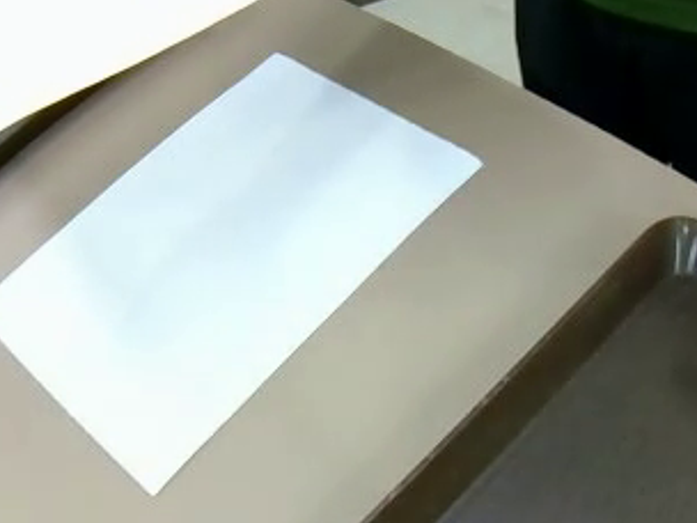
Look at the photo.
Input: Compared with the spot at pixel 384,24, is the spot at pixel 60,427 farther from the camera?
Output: no
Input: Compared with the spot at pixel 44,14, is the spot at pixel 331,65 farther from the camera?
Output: yes
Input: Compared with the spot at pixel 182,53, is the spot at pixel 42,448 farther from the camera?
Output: no
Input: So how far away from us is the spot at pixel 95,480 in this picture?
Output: 45.6 centimetres
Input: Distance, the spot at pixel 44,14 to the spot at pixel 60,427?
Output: 24.4 centimetres
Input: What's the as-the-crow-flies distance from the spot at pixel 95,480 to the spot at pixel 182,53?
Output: 38.0 centimetres
